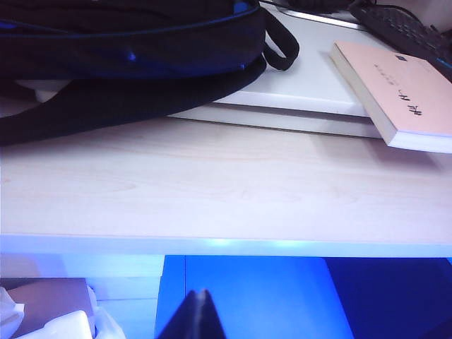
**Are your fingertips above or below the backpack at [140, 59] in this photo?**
Below.

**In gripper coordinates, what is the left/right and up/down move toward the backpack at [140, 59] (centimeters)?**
Left by 6.4 cm; up by 3.3 cm.

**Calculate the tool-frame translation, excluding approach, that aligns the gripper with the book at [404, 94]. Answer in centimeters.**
Right by 21.0 cm; down by 2.8 cm.

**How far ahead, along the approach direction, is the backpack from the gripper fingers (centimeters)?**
Roughly 19.6 cm.

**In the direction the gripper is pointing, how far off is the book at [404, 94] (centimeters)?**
Roughly 31.4 cm.

